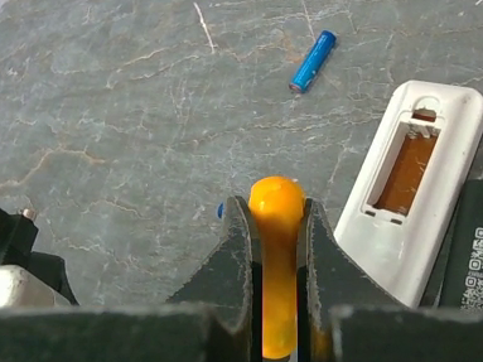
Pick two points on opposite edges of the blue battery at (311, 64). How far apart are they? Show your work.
Physical span: about 4.4 cm
Edge pixels: (295, 91), (331, 32)
Apparent span = sqrt((331 - 295)^2 + (91 - 32)^2) = 69 px
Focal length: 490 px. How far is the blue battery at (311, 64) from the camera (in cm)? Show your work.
Distance = focal length * physical span / apparent span = 490 * 4.4 / 69 = 31.2 cm
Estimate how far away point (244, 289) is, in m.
0.090
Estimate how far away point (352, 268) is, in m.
0.100
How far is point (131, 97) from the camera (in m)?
0.393
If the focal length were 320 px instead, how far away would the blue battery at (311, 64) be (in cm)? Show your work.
Distance = focal length * physical span / apparent span = 320 * 4.4 / 69 = 20.4 cm
